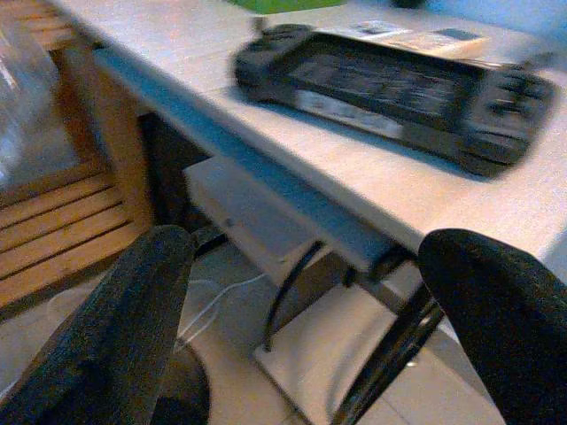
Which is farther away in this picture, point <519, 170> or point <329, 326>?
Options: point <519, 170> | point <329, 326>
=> point <329, 326>
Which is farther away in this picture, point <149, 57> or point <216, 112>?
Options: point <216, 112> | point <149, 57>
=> point <149, 57>
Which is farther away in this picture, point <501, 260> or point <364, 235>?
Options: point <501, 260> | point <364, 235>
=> point <364, 235>
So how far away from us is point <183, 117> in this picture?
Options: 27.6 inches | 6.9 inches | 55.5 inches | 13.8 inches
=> 13.8 inches
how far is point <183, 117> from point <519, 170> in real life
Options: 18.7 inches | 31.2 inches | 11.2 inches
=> 11.2 inches
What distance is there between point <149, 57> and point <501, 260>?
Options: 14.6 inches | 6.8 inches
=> 14.6 inches
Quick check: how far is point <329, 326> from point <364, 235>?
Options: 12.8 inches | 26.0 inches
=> 26.0 inches
